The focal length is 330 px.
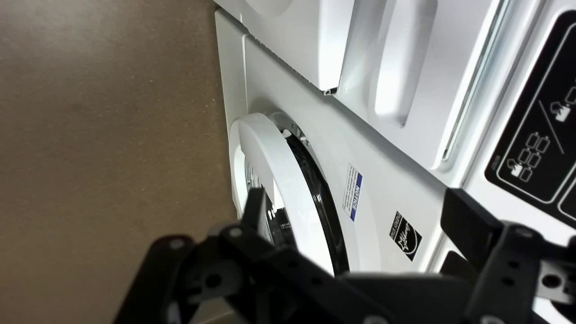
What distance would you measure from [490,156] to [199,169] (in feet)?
3.49

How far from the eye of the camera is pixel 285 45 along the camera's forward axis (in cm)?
39.4

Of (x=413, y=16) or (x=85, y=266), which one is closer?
(x=413, y=16)

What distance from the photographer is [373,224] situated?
0.37 m

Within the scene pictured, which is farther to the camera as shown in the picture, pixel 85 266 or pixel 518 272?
pixel 85 266

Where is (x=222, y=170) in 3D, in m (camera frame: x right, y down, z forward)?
(-0.251, 0.029, 1.224)

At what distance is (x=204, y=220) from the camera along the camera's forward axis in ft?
4.32

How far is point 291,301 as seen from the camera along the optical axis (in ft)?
0.27

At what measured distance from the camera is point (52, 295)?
47.32 inches

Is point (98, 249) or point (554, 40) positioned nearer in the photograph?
point (554, 40)

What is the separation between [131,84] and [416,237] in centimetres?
90.0

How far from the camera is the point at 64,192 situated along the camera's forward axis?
102.5 centimetres

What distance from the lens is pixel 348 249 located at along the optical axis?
44.3cm

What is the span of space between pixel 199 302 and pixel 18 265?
133.2cm

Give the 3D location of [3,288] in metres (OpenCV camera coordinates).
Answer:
(-0.961, 0.422, 1.107)

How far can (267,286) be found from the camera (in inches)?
3.60

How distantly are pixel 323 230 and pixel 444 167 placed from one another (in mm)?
223

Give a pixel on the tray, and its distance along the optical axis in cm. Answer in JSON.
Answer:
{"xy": [405, 58], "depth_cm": 25.7}
